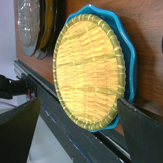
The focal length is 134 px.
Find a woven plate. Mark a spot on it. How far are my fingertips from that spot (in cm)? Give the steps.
Where the fingertips would meet: at (77, 99), depth ≈ 14.9 cm
Woven plate: at (88, 71), depth ≈ 21.5 cm
Forward = object depth − fingertip depth = 21.5 − 14.9 = 6.6 cm
Right of the fingertips ≈ 1.6 cm
Down from the fingertips ≈ -3.7 cm
Straight-line distance = √(forward² + right² + down²) = √(6.6² + 1.6² + (-3.7)²) = 7.7 cm
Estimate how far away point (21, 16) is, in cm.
36.7
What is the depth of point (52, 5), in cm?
27.9
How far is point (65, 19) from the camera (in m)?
0.28
